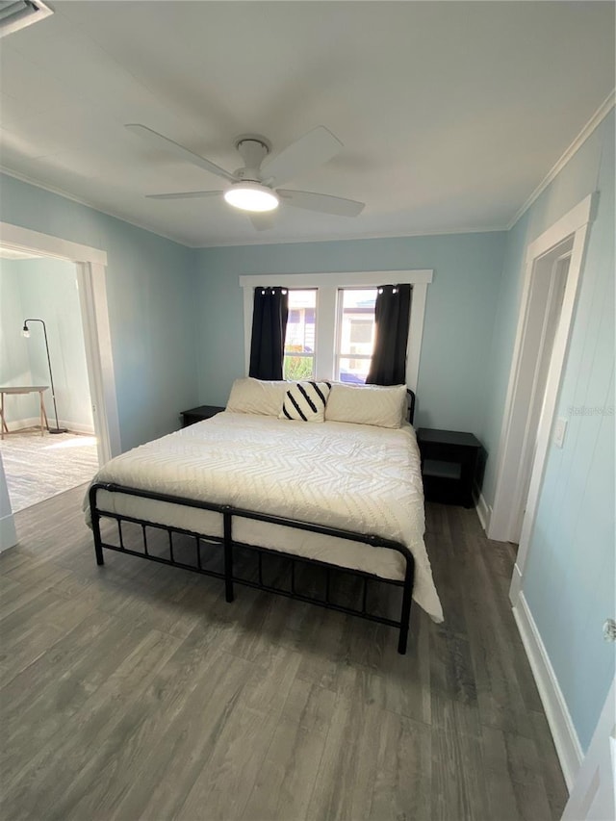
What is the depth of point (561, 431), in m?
1.629
